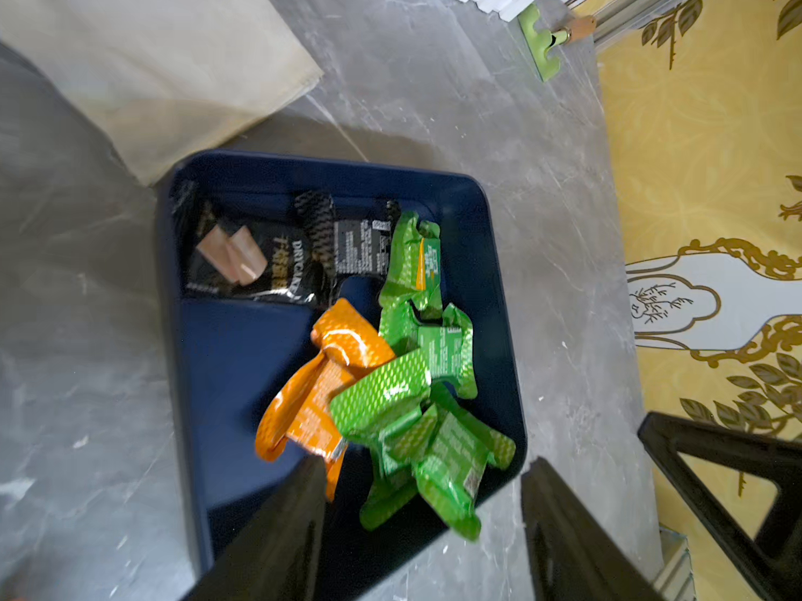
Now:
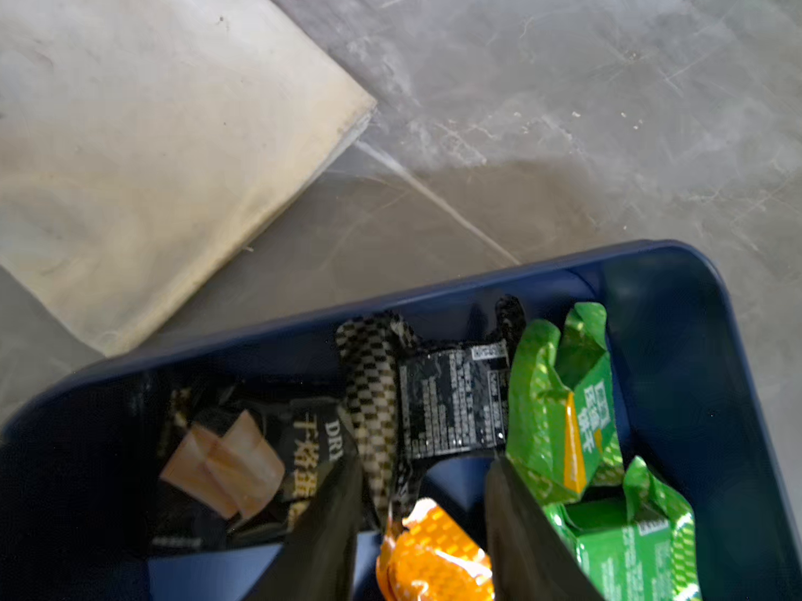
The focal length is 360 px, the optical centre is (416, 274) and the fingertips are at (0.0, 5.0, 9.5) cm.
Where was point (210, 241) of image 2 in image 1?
[218, 124]
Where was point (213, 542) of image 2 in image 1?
[224, 293]
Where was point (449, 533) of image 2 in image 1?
[354, 317]
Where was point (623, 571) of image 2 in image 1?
[439, 348]
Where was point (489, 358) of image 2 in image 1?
[381, 229]
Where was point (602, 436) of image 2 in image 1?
[434, 277]
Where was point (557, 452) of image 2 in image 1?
[413, 271]
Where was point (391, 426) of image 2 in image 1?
[330, 250]
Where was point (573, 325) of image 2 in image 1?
[423, 226]
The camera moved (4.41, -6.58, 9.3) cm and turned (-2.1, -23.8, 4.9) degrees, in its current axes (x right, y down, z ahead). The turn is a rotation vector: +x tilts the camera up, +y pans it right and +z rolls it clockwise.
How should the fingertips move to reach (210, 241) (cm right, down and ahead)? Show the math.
In image 1: (218, 124)
Lens distortion: small
Without the rotation = (218, 124) rotated by (2.1, 23.8, -4.9) degrees = (372, 138)
Parallax in x = 372 - 210 = 162 px
Pixels from centre = 372 - 416 = -44 px
Depth = (focal length * move right - pixels from centre * move ahead) / parallax = (360 * 4.41 - (-44) * 9.3) / 162 = (1587.6 - (-409.2)) / 162 = 1996.8 / 162 = 12.3 cm
Right of the camera = (x - centre x) * depth / focal length = (210 - 416) * 12.3 / 360 = -7.0 cm
Down from the camera = (y - centre y) * depth / focal length = (241 - 274) * 12.3 / 360 = -1.1 cm
Offset = (right, down, depth) - fingertips = (-7.0, -1.1, 12.3) - (0.0, 5.0, 9.5) = (-7.0, -6.1, 2.8) cm
If I closed now, would that point be between the fingertips? no
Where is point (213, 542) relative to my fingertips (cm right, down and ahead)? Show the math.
In image 1: (224, 293)
Lens distortion: small
Without the rotation = (224, 293) rotated by (2.1, 23.8, -4.9) degrees = (391, 287)
Parallax in y = 287 - 542 = -255 px
Pixels from centre = 287 - 274 = 13 px
Depth = (focal length * move down - pixels from centre * move ahead) / parallax = (360 * (-6.58) - 13 * 9.3) / (-255) = (-2368.8 - 120.9) / (-255) = -2489.7 / (-255) = 9.8 cm
Right of the camera ~ -5.5 cm
Down from the camera ~ 6.8 cm
Offset = (right, down, depth) - fingertips = (-5.5, 6.8, 9.8) - (0.0, 5.0, 9.5) = (-5.5, 1.8, 0.3) cm
If I closed now, would that point be between the fingertips? no
